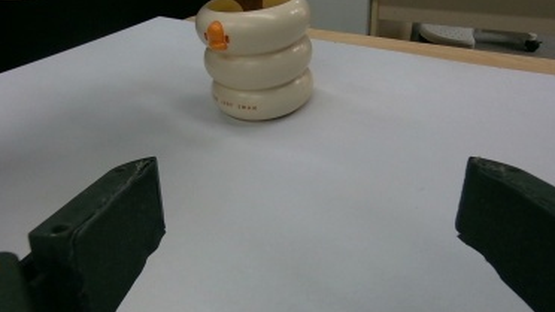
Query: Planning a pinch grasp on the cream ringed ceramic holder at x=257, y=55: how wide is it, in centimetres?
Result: 9.6
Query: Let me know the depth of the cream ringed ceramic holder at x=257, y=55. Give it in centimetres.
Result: 26.9
